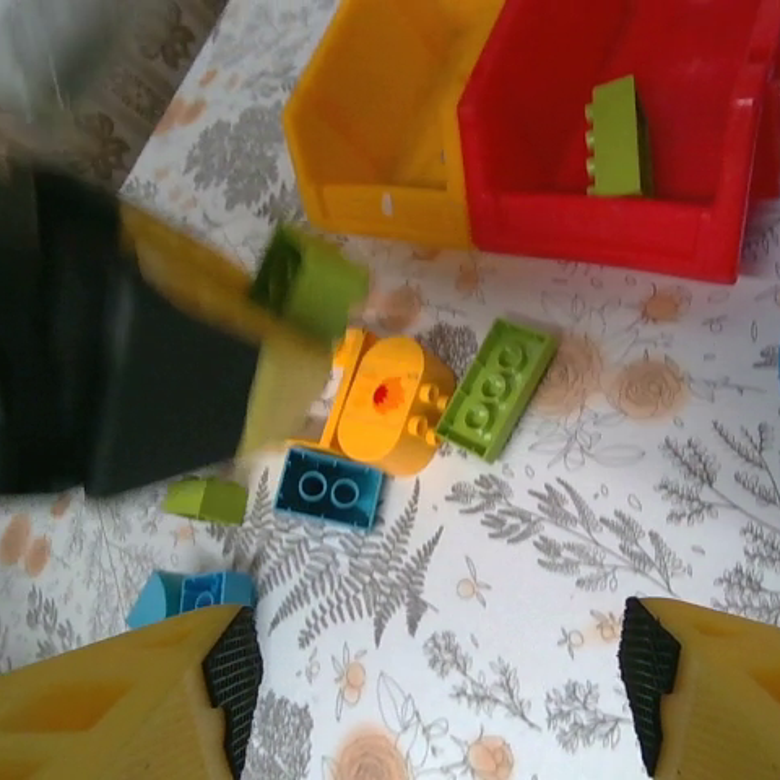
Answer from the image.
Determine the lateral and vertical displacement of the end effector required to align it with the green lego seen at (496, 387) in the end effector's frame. It's 3.0 centimeters to the right and 5.3 centimeters down.
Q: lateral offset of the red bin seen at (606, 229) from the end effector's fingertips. Just about 7.1 centimeters to the right.
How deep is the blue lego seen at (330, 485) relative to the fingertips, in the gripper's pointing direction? Close to 19.3 centimeters.
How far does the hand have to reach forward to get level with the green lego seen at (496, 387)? 20.0 centimeters in the pointing direction.
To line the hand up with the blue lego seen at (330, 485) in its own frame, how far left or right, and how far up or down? To center the blue lego seen at (330, 485) on the tool axis, the gripper moves 4.9 centimeters to the left and 10.2 centimeters down.
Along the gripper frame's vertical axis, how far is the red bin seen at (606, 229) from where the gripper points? For the arm to point straight at the red bin seen at (606, 229), its up/down shift in the gripper's frame is 2.2 centimeters up.
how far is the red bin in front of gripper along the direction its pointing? About 19.0 centimeters, forward only.
